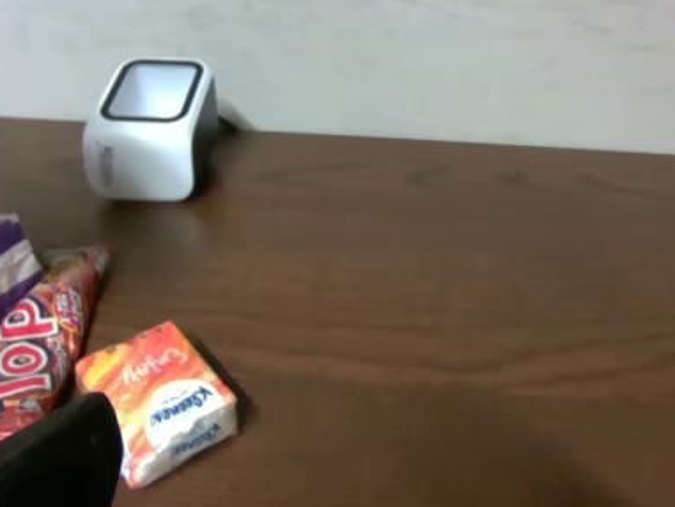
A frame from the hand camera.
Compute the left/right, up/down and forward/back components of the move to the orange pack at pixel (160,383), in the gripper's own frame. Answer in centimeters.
left: 11.2 centimetres, down: 10.6 centimetres, forward: 14.2 centimetres
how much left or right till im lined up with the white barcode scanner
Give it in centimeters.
left: 19.8 centimetres
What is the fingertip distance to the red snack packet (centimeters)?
about 26.2 centimetres
